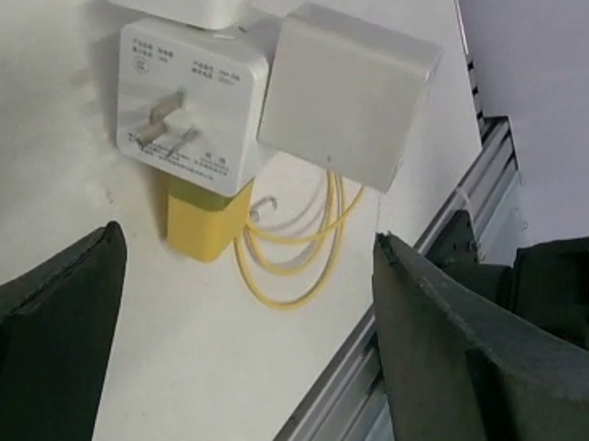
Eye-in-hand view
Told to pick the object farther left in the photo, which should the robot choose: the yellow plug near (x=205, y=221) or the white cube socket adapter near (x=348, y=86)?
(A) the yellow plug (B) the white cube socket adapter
A
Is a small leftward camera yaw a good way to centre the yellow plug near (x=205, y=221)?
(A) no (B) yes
B
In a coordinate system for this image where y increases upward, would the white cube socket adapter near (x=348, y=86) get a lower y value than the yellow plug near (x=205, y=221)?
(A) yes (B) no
B
